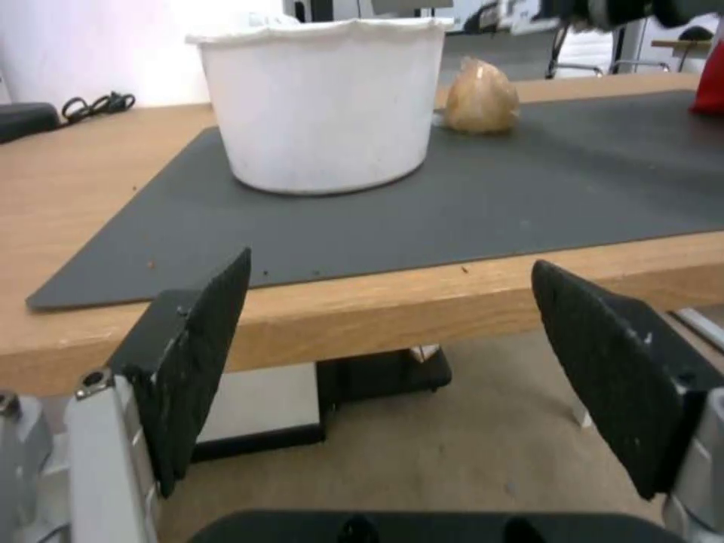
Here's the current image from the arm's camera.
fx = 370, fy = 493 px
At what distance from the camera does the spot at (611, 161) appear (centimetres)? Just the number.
33.4

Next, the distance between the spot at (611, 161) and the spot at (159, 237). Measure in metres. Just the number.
0.383

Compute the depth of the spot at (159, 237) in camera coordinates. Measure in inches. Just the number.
10.0

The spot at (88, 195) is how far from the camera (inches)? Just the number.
13.5

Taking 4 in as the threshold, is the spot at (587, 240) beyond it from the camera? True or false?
True.

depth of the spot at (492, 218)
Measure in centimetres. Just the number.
25.5

